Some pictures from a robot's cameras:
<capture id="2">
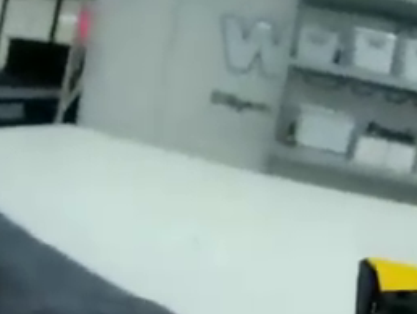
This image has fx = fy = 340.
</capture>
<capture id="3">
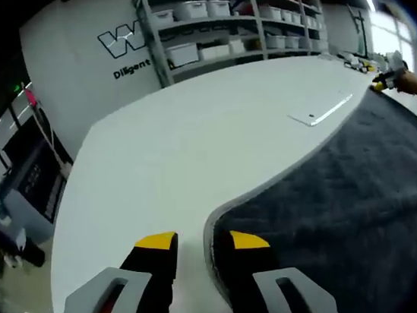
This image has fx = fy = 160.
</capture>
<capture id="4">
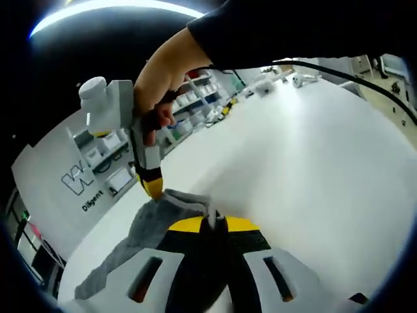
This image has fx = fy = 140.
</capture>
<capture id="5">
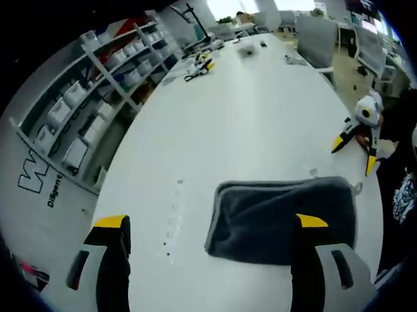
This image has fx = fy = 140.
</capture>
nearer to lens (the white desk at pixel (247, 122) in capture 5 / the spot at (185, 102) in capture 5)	The white desk at pixel (247, 122) in capture 5.
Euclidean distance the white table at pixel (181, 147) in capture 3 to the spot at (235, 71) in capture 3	0.57 m.
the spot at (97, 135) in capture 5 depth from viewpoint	1.62 m.
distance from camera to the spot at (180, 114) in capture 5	0.66 m.
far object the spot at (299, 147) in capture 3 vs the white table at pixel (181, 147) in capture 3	The white table at pixel (181, 147) in capture 3.
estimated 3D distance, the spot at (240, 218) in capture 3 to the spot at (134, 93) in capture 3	2.34 m.
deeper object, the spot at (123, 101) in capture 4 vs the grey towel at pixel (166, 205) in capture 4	The grey towel at pixel (166, 205) in capture 4.
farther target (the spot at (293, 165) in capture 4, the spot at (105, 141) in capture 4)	The spot at (105, 141) in capture 4.
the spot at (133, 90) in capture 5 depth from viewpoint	2.11 m.
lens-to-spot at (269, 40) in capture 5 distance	0.87 m.
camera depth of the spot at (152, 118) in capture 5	0.79 m.
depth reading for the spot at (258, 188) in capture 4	0.16 m.
